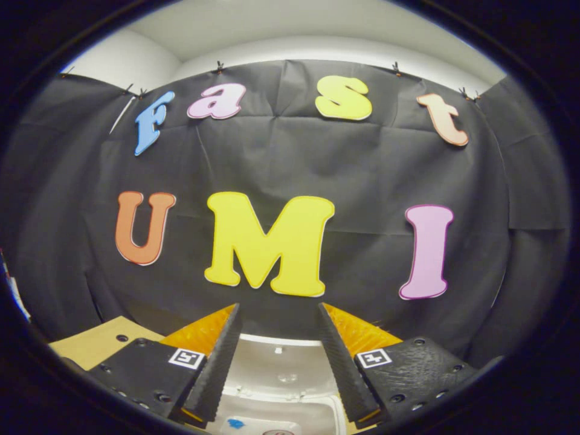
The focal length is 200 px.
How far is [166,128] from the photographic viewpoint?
59.2 centimetres

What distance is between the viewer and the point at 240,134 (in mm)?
559

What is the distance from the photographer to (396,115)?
1.671ft

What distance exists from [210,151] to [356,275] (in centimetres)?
61.2

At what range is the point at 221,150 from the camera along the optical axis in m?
0.554

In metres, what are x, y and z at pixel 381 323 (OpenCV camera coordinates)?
(0.276, 0.350, 0.438)

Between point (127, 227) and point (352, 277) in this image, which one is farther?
point (127, 227)

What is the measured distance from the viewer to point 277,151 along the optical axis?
0.547 m

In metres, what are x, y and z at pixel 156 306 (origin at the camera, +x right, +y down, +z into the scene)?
(-0.486, 0.365, 0.499)

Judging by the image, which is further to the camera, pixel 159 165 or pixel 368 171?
pixel 159 165

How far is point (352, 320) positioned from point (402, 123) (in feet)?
2.260

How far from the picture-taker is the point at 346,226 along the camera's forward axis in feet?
1.616

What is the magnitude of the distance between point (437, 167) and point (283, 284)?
2.066 ft

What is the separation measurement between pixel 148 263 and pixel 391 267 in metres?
0.775

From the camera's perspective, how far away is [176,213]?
542mm

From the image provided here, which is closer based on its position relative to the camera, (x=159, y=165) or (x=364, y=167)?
(x=364, y=167)

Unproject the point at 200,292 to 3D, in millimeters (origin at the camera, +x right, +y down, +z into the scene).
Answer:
(-279, 265, 510)

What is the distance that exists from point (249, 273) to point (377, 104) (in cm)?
77.9

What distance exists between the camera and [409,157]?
0.487 metres

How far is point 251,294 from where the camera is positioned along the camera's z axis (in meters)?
0.503

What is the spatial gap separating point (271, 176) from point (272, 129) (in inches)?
7.63
